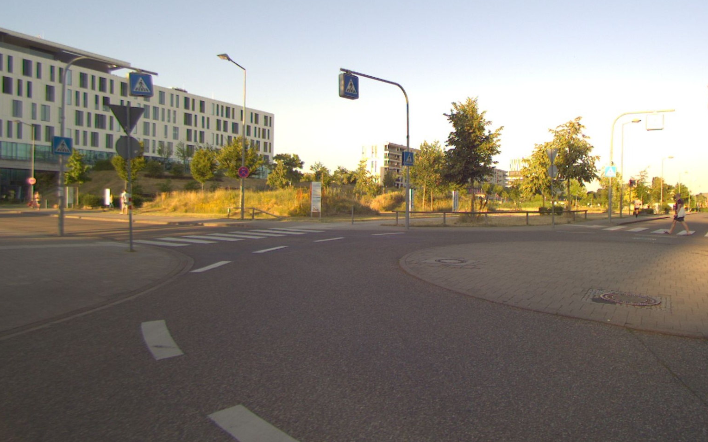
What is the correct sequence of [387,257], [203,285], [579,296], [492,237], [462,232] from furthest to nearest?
[462,232] > [492,237] > [387,257] > [203,285] > [579,296]

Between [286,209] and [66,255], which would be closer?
[66,255]

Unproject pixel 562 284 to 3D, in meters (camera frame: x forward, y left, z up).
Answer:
(7.59, -3.59, -1.06)

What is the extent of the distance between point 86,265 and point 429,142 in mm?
36902

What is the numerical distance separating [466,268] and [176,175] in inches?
3147

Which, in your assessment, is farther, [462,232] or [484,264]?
[462,232]

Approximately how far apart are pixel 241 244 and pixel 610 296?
418 inches

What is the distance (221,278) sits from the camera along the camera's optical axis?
28.7 feet

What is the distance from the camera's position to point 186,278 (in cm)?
893

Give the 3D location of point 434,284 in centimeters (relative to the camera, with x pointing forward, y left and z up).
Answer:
(764, -136, -102)

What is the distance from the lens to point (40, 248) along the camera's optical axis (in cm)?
1274

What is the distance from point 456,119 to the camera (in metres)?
24.9

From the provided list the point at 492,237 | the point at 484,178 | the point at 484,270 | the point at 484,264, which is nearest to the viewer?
the point at 484,270

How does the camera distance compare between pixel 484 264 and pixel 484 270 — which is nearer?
pixel 484 270

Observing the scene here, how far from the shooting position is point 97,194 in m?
55.6

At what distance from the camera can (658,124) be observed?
2351 cm

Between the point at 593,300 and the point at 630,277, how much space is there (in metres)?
2.43

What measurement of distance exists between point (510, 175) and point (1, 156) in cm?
7488

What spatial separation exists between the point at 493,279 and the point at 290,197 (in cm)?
2742

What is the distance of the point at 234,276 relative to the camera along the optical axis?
8.83 metres

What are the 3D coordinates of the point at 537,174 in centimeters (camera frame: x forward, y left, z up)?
(3989, -1666, 400)

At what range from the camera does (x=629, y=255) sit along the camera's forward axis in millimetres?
11064

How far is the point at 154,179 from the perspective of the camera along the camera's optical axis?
75722 mm
